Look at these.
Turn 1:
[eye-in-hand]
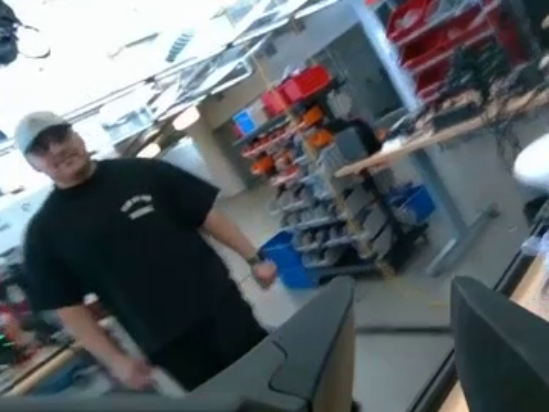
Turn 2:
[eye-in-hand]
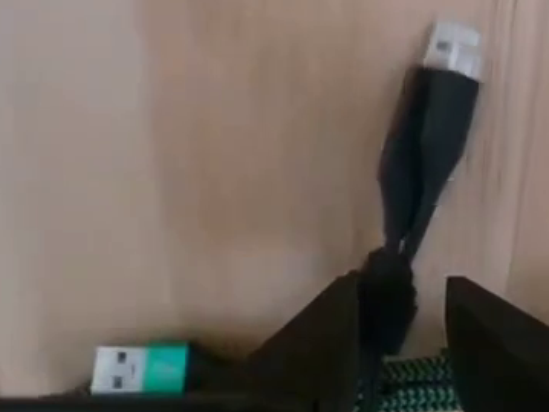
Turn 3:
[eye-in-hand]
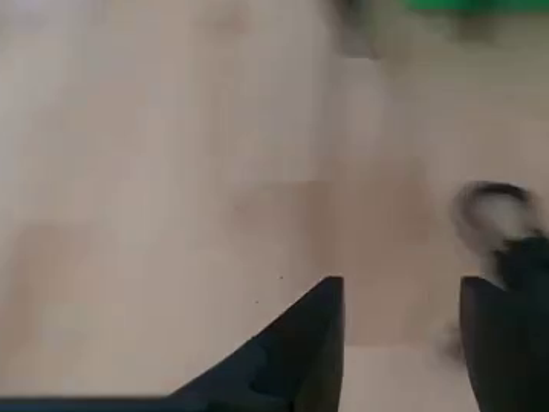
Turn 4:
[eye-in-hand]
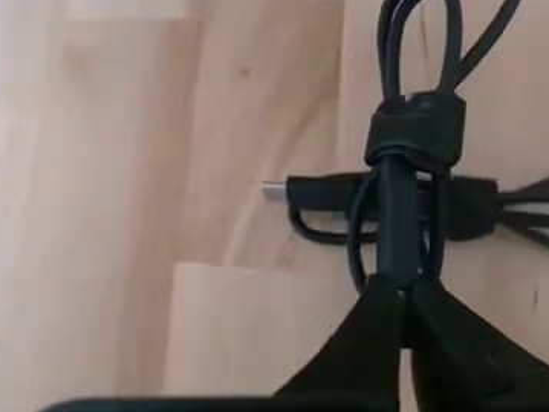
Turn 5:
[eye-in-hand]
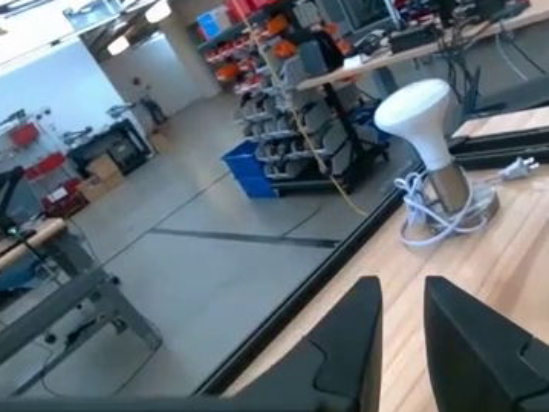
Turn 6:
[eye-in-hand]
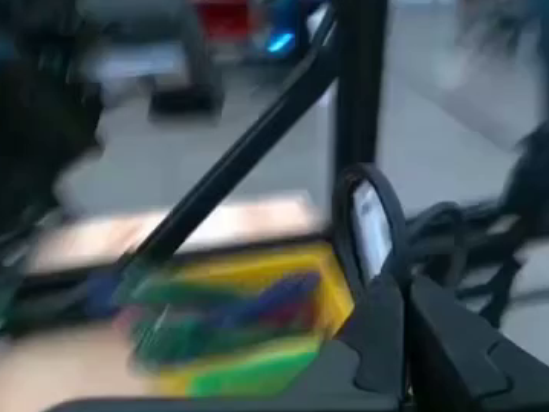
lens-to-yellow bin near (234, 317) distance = 0.36 m.
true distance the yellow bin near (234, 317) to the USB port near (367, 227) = 0.15 m.
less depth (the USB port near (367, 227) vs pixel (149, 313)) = Pixel (149, 313).
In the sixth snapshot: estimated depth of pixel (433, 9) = 4.91 m.
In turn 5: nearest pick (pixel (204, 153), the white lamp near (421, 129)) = The white lamp near (421, 129).
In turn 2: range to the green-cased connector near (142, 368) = 0.14 m.
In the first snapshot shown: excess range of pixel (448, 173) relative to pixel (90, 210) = 2.82 m.
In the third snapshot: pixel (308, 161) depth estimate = 0.25 m.
